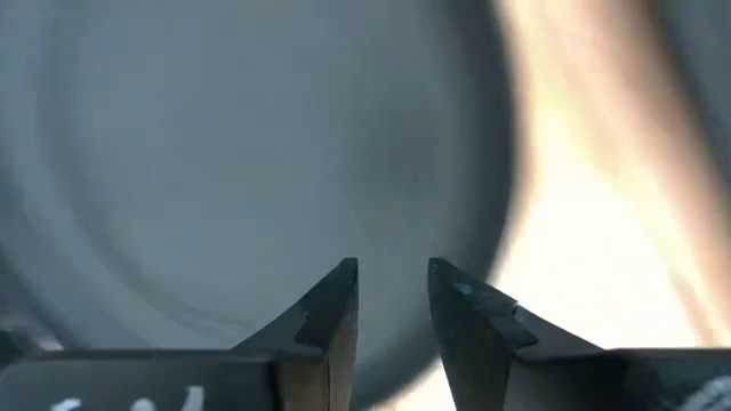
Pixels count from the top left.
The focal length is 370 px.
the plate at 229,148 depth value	16 centimeters.
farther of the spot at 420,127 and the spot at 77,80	The spot at 77,80.
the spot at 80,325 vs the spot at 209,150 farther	The spot at 80,325.
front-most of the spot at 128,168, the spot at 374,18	The spot at 374,18.
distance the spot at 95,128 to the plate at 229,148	7 centimeters.
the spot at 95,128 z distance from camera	18 centimeters.
